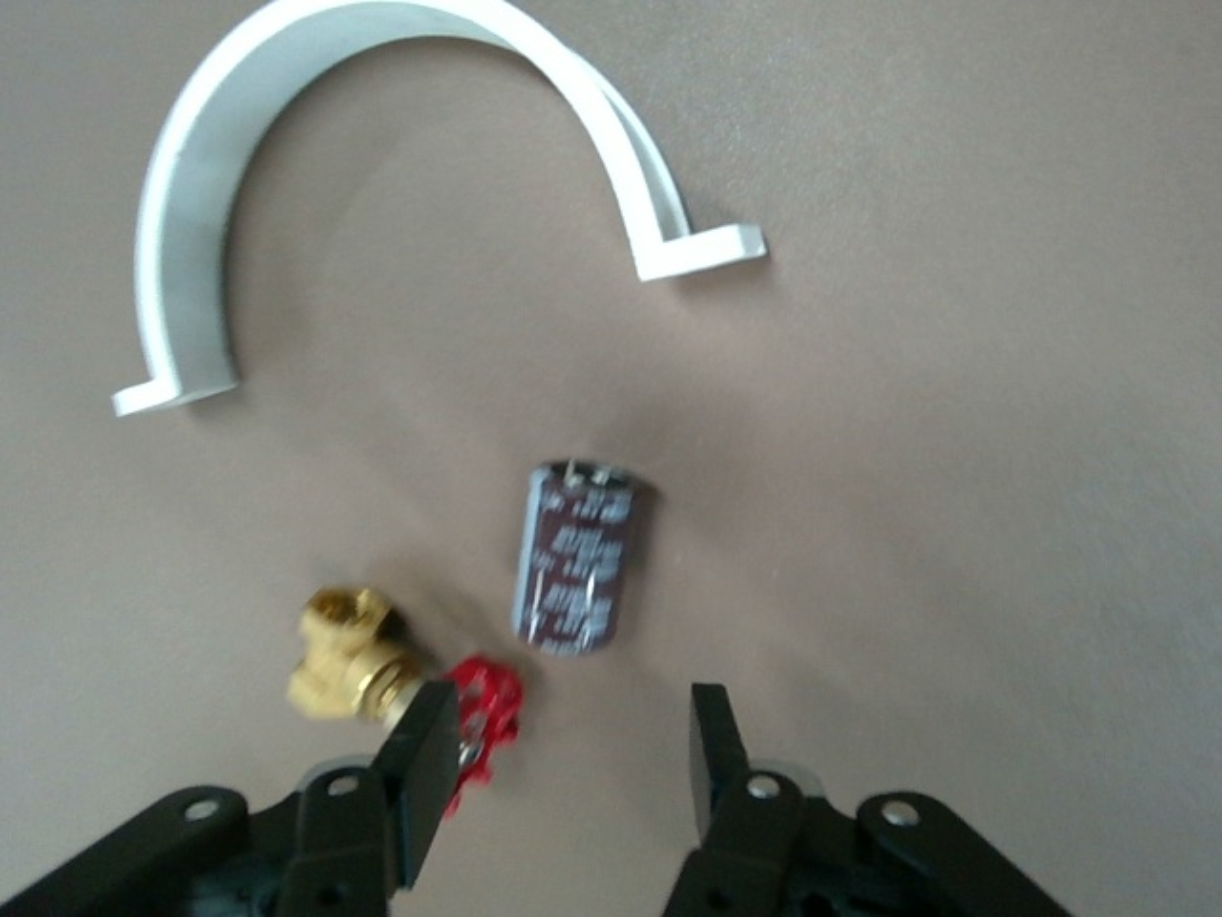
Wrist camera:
**Question:** Which side of the white pipe clamp at (235, 111), right or left in the image, would need padding to protect it from a sideways knock against the red handle at (497, 700)?
**Answer:** right

**Question:** After a horizontal mirror of the image, is the red handle at (497, 700) found to the left or right of the white pipe clamp at (235, 111)?
**Answer:** left

**Question:** Rotate this image 180 degrees: would the dark brown electrolytic capacitor at (575, 554) then appear higher than the white pipe clamp at (235, 111)?
**Answer:** yes

**Question:** If you cropped rows off the top of the photo one at a time, which of the red handle at (497, 700) or the white pipe clamp at (235, 111) would disappear first?
**Answer:** the white pipe clamp

